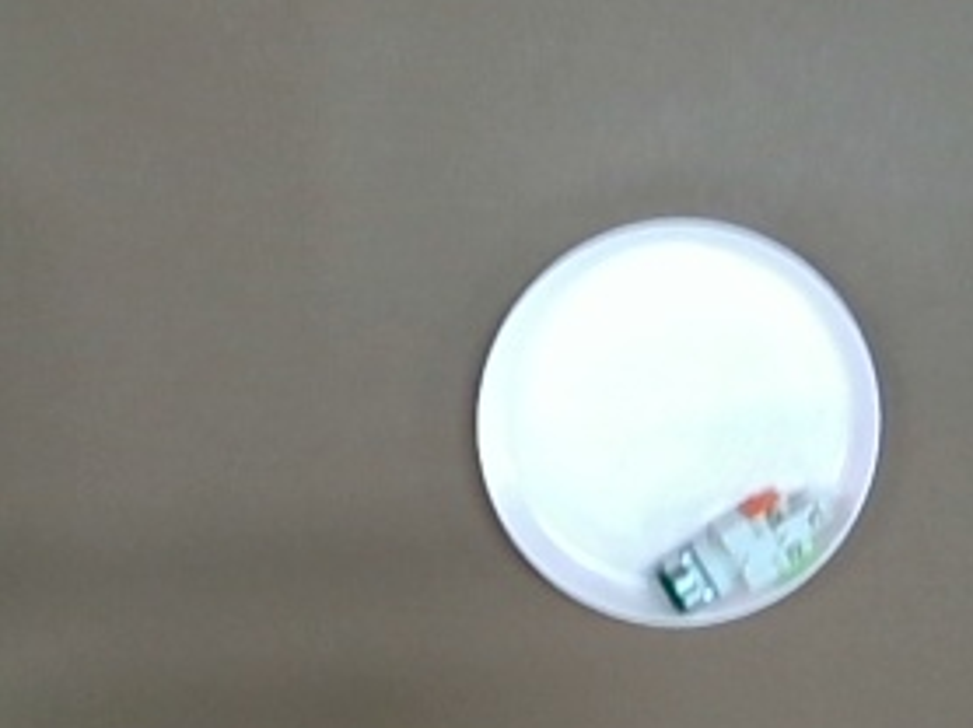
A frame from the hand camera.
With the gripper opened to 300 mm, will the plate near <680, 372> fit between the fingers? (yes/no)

yes

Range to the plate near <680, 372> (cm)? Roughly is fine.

63

